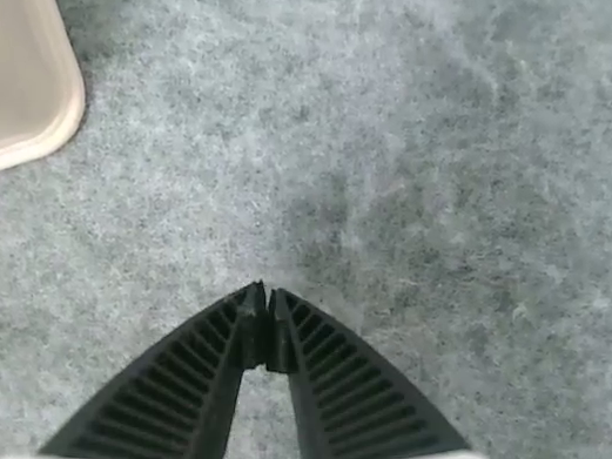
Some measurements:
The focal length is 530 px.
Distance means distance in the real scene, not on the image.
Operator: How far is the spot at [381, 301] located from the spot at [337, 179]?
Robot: 36 millimeters.
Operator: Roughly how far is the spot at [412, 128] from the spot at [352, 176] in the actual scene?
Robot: 21 millimeters.
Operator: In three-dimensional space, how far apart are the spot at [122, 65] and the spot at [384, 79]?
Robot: 75 millimeters.
